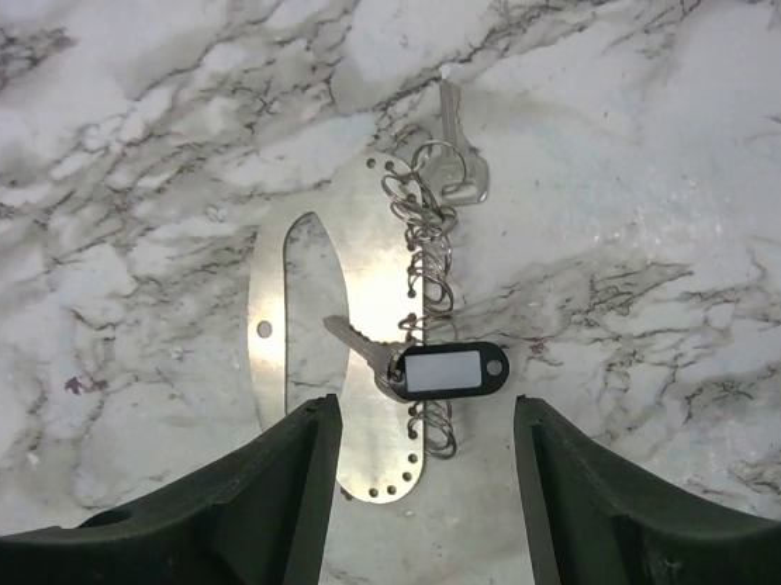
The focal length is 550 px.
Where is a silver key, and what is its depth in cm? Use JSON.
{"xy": [456, 186], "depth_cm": 23.3}
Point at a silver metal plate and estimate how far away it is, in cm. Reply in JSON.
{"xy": [380, 463], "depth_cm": 24.2}
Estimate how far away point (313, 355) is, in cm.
24.7
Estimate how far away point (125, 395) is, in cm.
26.8
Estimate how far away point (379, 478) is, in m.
0.24
